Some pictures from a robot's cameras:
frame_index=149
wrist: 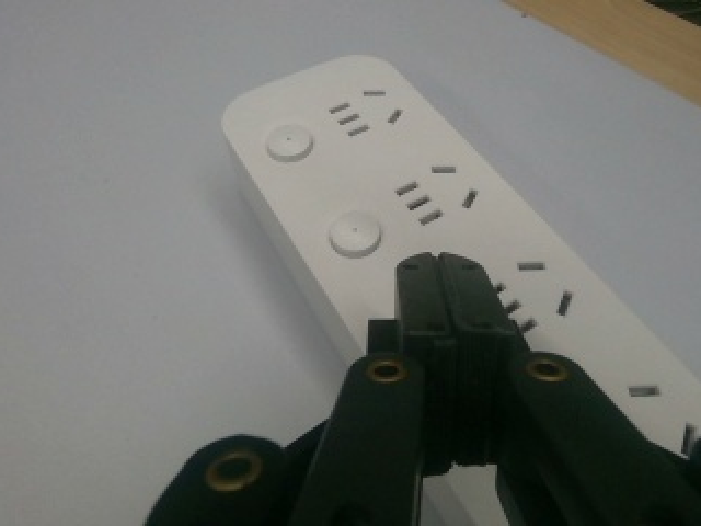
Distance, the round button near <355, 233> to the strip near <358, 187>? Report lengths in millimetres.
Approximately 18 millimeters.
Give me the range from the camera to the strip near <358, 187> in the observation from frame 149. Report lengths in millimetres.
Approximately 143 millimeters.
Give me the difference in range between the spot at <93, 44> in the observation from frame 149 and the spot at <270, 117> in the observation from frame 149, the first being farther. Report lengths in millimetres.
Approximately 74 millimeters.
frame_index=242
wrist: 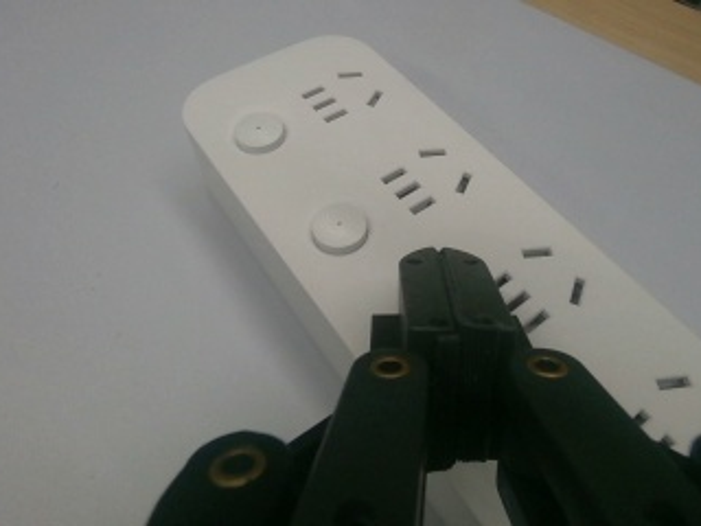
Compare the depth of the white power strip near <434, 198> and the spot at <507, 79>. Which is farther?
The spot at <507, 79>.
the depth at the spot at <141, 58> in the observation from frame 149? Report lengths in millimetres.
Approximately 228 millimeters.
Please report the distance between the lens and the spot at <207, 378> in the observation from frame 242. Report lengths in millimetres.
Approximately 135 millimeters.
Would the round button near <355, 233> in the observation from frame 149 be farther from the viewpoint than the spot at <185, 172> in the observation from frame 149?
No.
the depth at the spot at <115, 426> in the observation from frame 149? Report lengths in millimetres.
Approximately 143 millimeters.
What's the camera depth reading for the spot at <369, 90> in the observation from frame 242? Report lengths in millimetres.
Approximately 147 millimeters.
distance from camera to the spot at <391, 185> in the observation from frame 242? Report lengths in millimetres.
Approximately 128 millimeters.
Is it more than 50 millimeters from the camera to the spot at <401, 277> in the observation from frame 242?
Yes.
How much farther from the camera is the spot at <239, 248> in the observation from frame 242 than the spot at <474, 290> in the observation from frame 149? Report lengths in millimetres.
73 millimeters.
